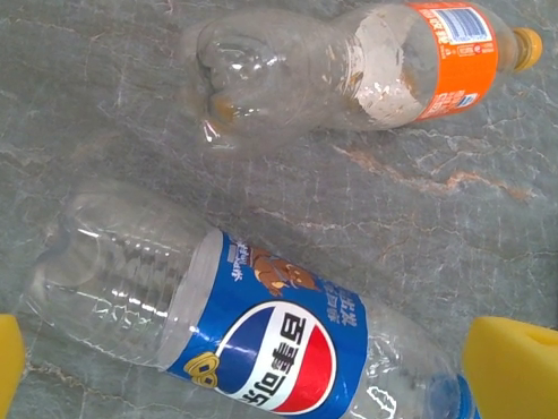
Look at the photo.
### If every pixel's x is replaced by image width minus x, does the orange-labelled bottle at pixel (x=355, y=71) then sit to the right or left of the blue-labelled bottle at pixel (x=264, y=336)?
left

### Which one, the orange-labelled bottle at pixel (x=355, y=71) or the blue-labelled bottle at pixel (x=264, y=336), is not the rightmost of the two?
the blue-labelled bottle

